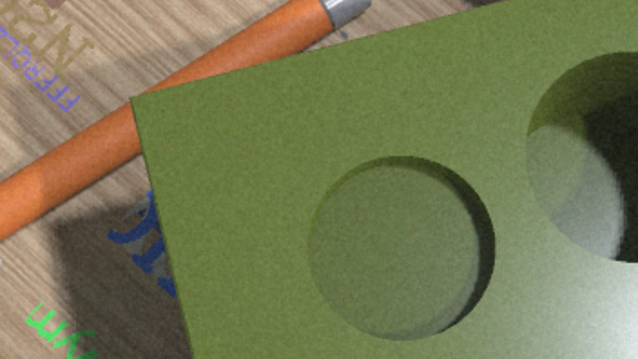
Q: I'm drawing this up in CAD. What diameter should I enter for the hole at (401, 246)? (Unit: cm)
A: 3
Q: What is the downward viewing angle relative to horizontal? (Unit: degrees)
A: 75
